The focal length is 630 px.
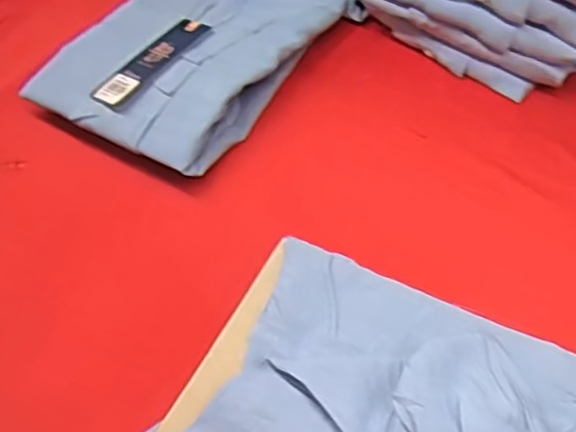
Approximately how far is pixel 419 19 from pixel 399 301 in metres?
0.271

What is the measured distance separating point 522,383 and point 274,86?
36.5 centimetres

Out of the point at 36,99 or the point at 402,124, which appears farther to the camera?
the point at 36,99

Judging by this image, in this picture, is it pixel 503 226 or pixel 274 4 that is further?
pixel 274 4

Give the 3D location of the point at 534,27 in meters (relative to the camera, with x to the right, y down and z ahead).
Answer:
(0.207, -0.158, 0.524)

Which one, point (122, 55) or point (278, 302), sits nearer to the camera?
point (278, 302)

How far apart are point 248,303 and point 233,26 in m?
0.280

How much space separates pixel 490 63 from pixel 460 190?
0.403ft

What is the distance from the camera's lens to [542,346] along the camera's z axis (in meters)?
0.415

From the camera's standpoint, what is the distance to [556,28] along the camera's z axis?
1.655ft

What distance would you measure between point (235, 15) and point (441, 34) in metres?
0.200

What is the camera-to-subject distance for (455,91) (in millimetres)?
587

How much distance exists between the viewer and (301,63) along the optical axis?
0.635m

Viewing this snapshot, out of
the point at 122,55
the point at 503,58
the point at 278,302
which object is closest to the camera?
the point at 278,302

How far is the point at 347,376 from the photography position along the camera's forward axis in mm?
426

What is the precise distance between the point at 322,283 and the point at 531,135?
0.775 feet

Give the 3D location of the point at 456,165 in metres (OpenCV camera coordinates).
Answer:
(0.150, -0.044, 0.551)

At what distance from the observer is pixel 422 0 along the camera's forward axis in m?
0.560

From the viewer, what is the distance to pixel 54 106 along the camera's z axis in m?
0.616

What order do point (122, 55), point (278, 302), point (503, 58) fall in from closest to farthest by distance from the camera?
point (278, 302), point (503, 58), point (122, 55)

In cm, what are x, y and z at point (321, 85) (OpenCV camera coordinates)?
(3.4, -12.4, 61.6)

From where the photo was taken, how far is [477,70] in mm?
578

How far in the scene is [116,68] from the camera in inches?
24.50
